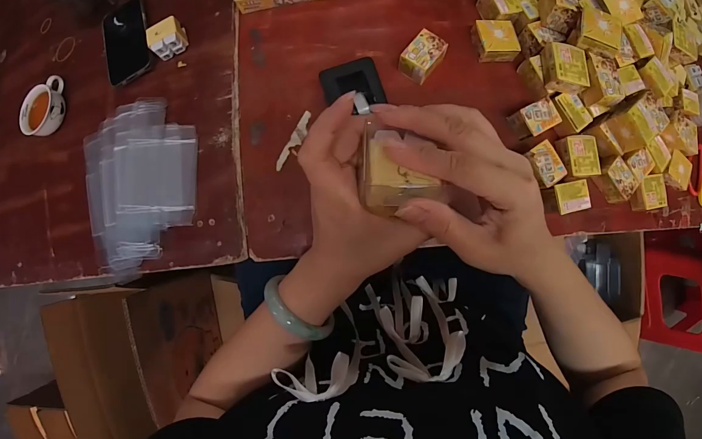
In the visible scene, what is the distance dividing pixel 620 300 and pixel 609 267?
10.1cm

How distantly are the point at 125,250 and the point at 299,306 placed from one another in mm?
270

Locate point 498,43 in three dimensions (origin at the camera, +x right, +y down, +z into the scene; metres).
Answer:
(0.176, -0.218, 0.391)

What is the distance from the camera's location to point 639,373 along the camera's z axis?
0.830 ft

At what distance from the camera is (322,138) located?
0.692 ft

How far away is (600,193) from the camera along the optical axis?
41.2 cm

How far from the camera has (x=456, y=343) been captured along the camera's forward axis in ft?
0.924

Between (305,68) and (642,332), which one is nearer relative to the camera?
(305,68)

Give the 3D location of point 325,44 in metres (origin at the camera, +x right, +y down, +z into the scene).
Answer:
(-0.031, -0.222, 0.434)

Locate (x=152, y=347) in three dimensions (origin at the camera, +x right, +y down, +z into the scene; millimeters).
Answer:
(-358, 221, 570)

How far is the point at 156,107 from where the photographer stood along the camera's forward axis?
1.369ft

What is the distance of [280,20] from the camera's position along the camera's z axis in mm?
435

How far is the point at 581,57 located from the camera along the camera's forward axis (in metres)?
0.344

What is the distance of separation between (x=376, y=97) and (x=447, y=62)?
13.7cm

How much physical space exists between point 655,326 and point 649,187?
0.782 m

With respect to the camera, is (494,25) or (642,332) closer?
(494,25)

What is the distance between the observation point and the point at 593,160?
1.267ft

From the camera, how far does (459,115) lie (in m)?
0.222

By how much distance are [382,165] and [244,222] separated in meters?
0.256

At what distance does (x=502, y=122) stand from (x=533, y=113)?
0.055m
